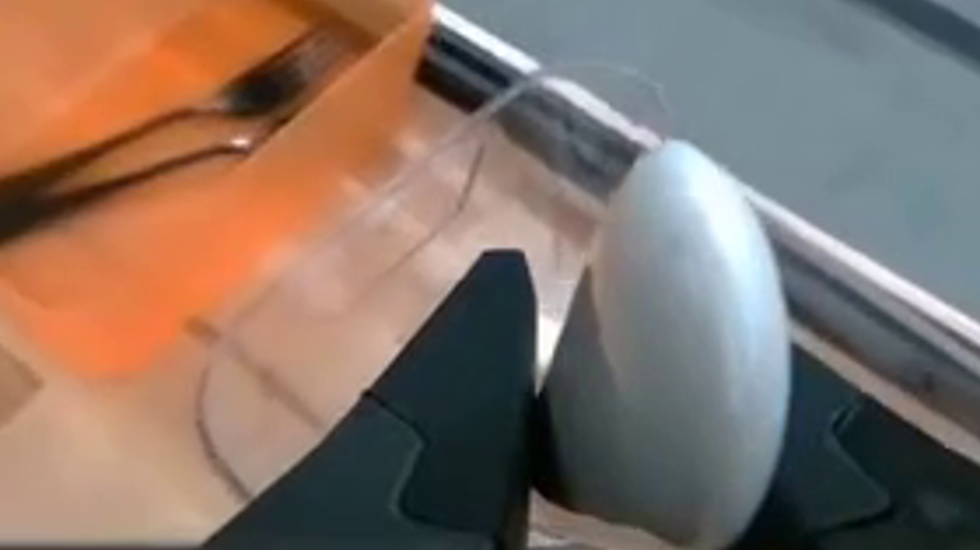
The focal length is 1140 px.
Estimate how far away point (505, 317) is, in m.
0.089
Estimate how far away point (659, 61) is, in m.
1.609
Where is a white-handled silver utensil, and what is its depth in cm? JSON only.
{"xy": [673, 338], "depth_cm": 7.2}
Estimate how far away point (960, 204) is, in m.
1.484
